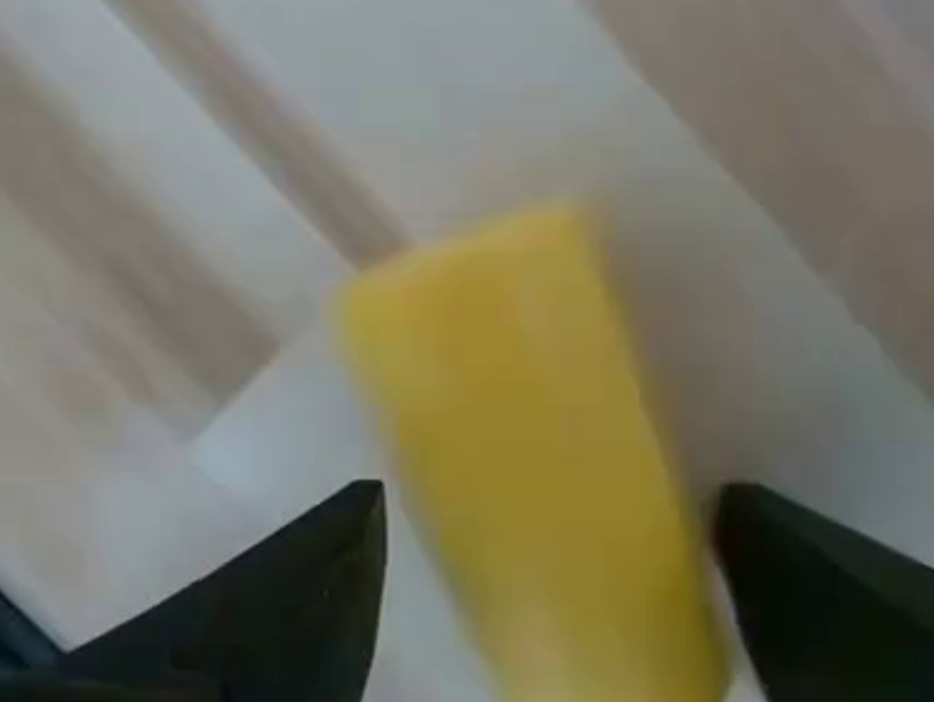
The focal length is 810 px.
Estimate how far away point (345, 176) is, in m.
0.105
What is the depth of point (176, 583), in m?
0.138
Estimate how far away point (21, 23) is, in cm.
10.9
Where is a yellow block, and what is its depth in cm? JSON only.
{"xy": [488, 341], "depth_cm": 9.2}
